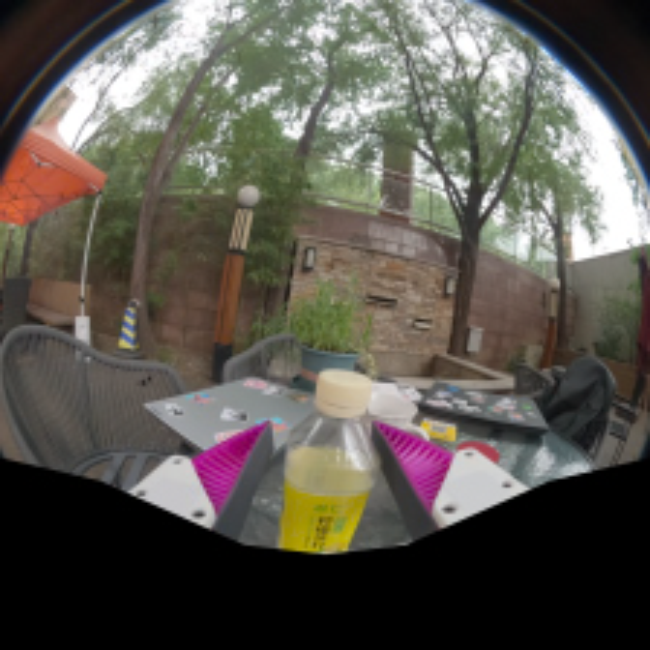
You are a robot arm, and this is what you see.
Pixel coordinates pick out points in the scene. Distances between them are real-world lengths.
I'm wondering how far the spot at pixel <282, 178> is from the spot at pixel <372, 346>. 2.61 m
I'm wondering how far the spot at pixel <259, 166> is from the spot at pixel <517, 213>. 5.07 m
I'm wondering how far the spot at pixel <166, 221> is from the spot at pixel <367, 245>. 2.82 m
